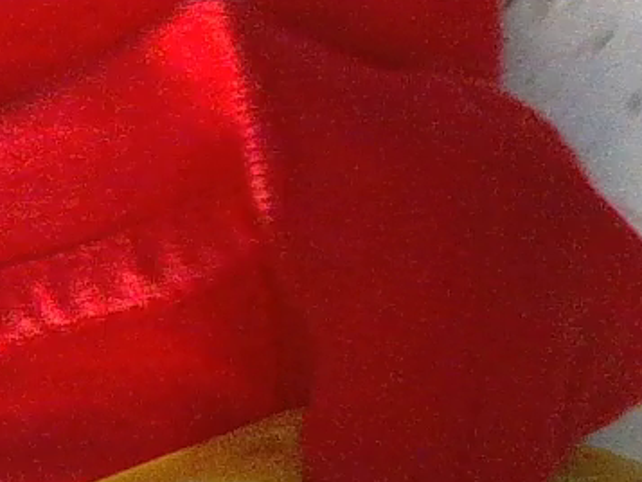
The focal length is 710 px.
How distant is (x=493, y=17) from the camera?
0.08 metres

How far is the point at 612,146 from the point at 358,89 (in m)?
0.03

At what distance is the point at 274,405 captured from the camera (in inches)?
3.78

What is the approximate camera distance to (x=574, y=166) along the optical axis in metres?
0.08

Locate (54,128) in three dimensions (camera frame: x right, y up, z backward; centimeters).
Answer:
(-3.3, 1.4, -9.0)

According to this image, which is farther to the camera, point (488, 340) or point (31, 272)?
point (31, 272)

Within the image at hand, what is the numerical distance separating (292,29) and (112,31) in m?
0.02

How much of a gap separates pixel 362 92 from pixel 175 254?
33 mm

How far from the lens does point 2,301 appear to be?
9.7 cm

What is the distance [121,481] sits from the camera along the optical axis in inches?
2.97

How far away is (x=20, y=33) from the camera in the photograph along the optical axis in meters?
0.09

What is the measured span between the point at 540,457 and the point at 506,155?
1.27 inches

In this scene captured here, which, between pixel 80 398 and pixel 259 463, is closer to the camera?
pixel 259 463

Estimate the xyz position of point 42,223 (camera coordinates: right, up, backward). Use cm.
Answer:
(-3.6, 0.2, -9.4)

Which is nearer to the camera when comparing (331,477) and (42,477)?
(331,477)

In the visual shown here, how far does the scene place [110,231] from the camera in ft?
0.30

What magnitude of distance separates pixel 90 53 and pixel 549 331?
66 millimetres

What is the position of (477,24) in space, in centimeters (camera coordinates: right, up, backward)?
(1.9, 2.6, -8.1)

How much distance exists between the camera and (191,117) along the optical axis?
0.09m

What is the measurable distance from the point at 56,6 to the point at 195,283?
0.04 metres

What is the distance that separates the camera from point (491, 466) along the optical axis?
72mm
